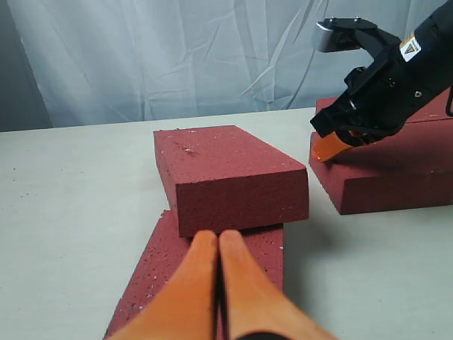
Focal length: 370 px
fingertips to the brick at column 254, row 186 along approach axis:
16.3 cm.
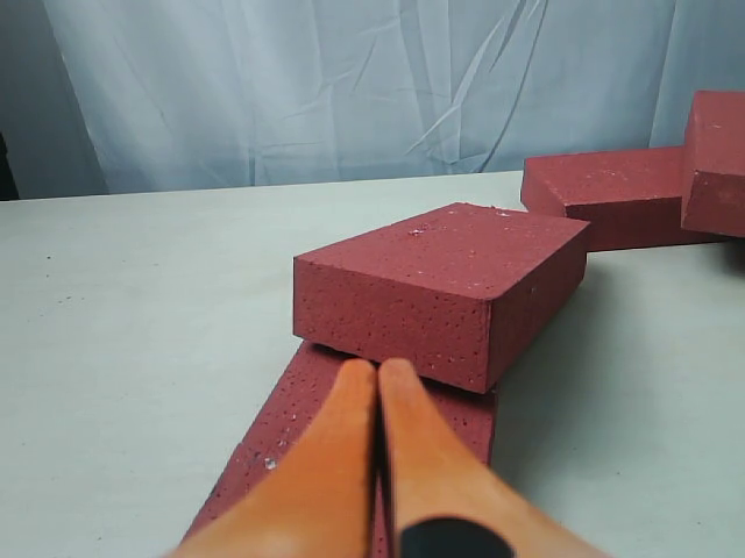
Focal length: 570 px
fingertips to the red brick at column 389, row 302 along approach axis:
17.3 cm.
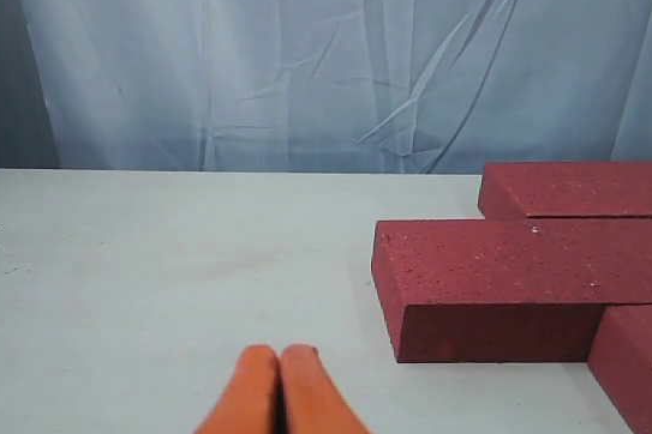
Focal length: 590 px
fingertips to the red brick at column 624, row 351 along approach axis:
21.5 cm.
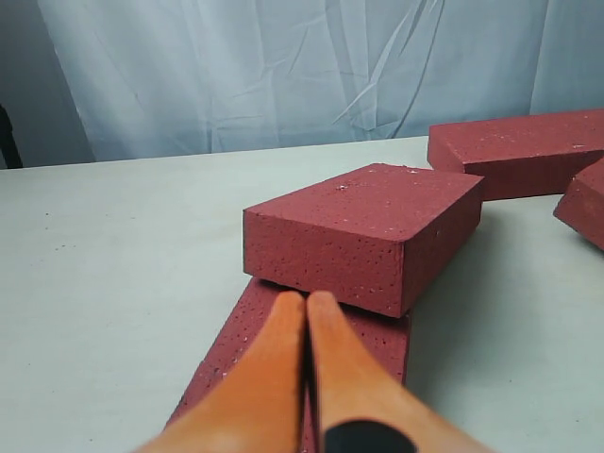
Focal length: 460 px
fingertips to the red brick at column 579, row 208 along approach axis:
29.4 cm.
